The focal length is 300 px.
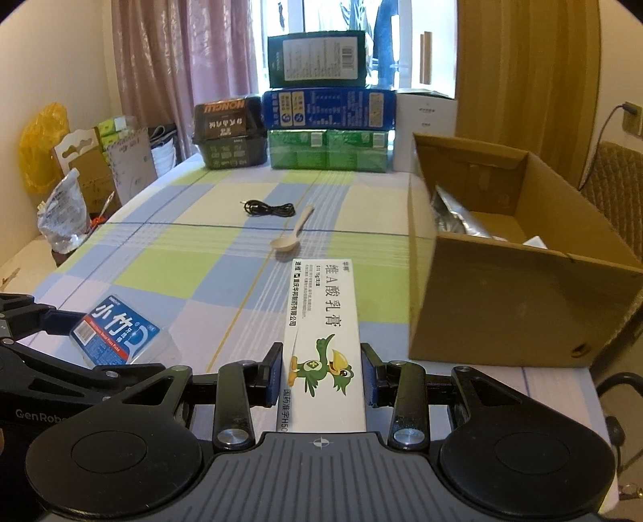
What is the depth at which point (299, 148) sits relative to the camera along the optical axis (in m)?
0.616

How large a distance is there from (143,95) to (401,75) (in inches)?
63.56

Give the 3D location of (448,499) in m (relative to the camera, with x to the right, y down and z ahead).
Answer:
(0.023, 0.039, 0.039)

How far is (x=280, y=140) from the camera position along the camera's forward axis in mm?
610

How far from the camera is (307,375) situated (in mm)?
121

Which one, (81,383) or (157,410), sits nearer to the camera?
(157,410)

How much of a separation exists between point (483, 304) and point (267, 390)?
0.177 m

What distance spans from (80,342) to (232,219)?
0.360 metres

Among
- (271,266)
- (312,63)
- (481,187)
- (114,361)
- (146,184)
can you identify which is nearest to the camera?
(114,361)

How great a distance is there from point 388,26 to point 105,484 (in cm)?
247.1

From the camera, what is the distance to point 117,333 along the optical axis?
6.46 inches

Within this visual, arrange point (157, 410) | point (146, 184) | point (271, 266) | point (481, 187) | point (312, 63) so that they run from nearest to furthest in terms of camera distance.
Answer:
1. point (157, 410)
2. point (271, 266)
3. point (481, 187)
4. point (312, 63)
5. point (146, 184)

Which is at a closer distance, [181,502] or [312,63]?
[181,502]

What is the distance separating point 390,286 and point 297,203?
25.8 cm

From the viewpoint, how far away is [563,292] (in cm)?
17.4

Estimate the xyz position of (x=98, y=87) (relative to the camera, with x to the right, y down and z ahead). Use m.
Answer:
(-1.534, -1.321, 1.342)

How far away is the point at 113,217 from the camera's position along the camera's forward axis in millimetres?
540

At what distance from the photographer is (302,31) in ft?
4.262

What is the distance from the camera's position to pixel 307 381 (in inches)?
4.69

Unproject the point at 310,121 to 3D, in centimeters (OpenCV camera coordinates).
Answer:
(-2.0, -33.2, 58.0)

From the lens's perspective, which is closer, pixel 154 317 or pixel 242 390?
pixel 242 390

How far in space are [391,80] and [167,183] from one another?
1652 mm

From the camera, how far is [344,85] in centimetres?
51.7
